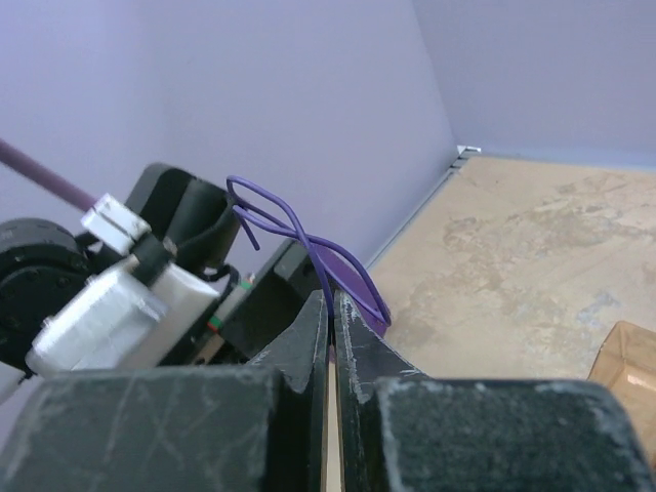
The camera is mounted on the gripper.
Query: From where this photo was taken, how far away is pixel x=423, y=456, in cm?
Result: Pixel x=423, y=456 sits about 2.9cm away.
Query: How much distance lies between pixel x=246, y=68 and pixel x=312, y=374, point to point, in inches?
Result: Close to 23.0in.
